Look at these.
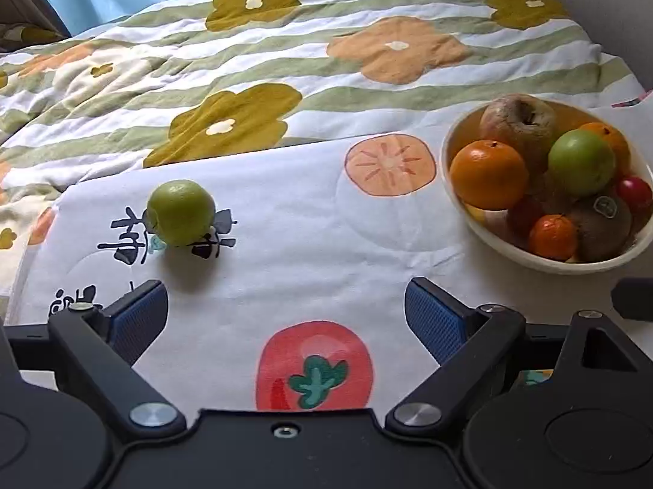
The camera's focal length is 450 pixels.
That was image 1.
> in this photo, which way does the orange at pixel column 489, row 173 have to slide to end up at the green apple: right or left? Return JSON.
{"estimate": "left"}
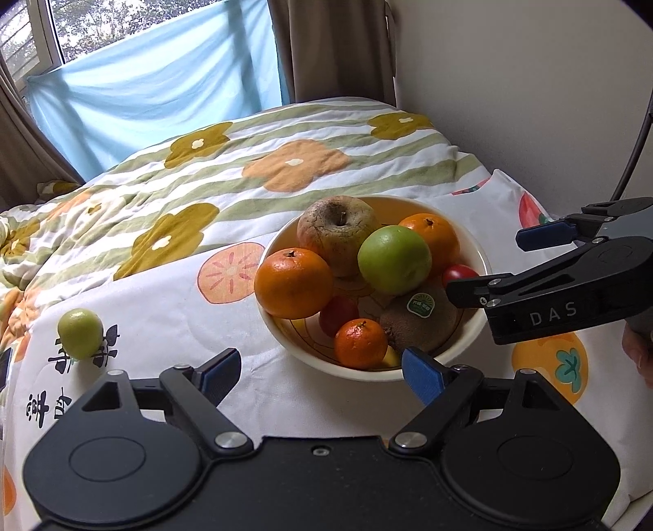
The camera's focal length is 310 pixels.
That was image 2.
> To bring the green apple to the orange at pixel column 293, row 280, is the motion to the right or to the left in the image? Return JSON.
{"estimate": "left"}
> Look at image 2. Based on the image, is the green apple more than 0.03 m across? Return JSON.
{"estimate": true}
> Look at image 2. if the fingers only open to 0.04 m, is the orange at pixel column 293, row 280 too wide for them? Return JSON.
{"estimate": true}
